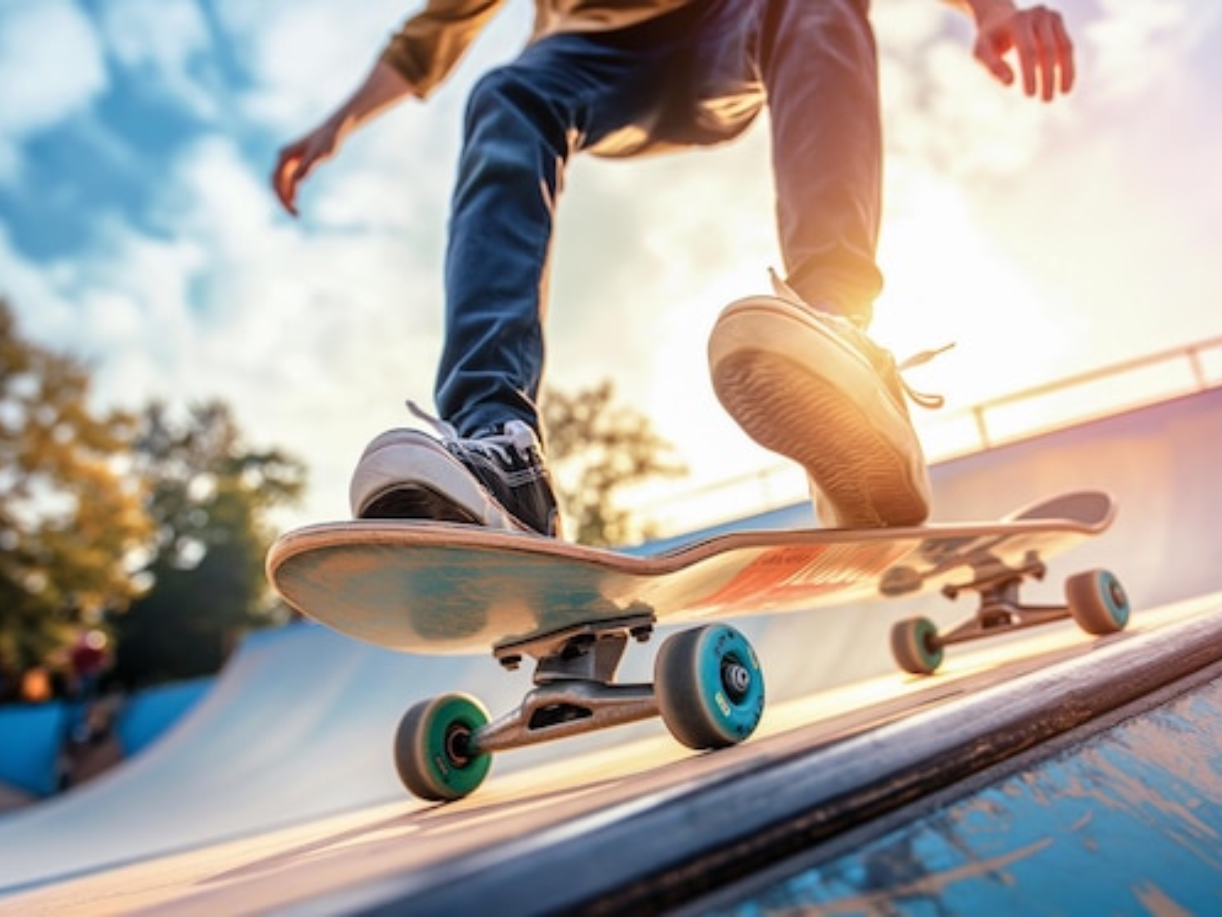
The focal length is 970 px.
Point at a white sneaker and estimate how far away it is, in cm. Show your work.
Pixel: (824, 406)
Edge pixels: (733, 303), (923, 519)
Size in pixels = sqrt((923 - 733)^2 + (519 - 303)^2) = 288 px
True size ≈ 16.7 cm
Distance from the camera = focal length * true size / size in pixels = 970 * 16.7 / 288 = 56.2 cm
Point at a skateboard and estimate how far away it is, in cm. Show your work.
Pixel: (652, 596)
Edge pixels: (298, 610), (1117, 581)
Size in pixels = sqrt((1117 - 298)^2 + (610 - 581)^2) = 820 px
True size ≈ 49.5 cm
Distance from the camera = focal length * true size / size in pixels = 970 * 49.5 / 820 = 58.6 cm
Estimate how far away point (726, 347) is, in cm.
53.5
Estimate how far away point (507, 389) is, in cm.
56.6
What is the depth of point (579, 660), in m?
0.609
